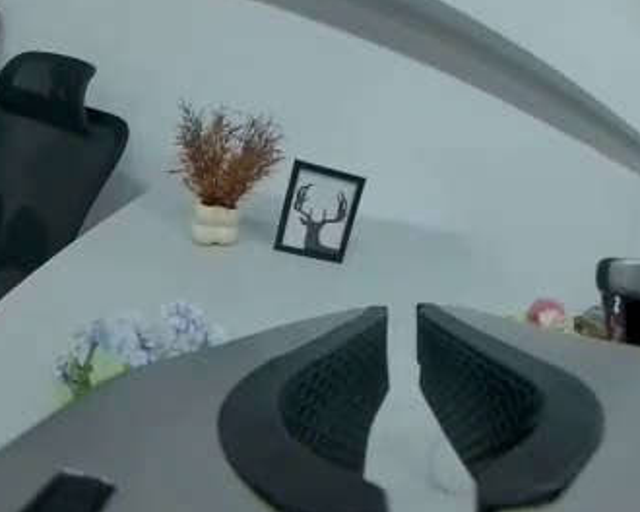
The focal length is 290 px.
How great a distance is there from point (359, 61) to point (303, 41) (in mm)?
182

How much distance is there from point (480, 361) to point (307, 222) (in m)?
0.57

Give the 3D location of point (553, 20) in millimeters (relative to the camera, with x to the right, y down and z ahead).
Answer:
(757, -769, 551)

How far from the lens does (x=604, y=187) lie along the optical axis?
1.04 m

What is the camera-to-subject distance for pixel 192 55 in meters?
0.73

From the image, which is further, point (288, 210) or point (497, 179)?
point (497, 179)

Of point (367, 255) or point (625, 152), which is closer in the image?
point (367, 255)

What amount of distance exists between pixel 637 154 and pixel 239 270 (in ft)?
6.62

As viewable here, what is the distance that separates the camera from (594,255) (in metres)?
1.24

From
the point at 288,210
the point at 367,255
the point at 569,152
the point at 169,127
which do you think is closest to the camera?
the point at 288,210

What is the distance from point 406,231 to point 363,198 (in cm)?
18.3

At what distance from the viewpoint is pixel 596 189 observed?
1035 mm

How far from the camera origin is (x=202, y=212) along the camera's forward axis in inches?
22.19

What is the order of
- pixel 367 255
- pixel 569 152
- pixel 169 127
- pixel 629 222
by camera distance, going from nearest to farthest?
pixel 367 255
pixel 169 127
pixel 569 152
pixel 629 222

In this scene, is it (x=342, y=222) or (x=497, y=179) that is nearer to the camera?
(x=342, y=222)

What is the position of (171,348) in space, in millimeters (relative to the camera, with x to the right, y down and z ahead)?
(-145, 93, 293)

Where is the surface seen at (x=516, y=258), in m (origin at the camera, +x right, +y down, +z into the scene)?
(0.881, 0.057, 1.155)

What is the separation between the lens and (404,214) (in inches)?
39.36

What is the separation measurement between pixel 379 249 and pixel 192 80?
28.60 inches

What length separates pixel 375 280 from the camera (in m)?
0.63

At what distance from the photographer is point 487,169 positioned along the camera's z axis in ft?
3.10

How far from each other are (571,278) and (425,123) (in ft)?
4.23

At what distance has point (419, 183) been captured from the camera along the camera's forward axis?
950 millimetres
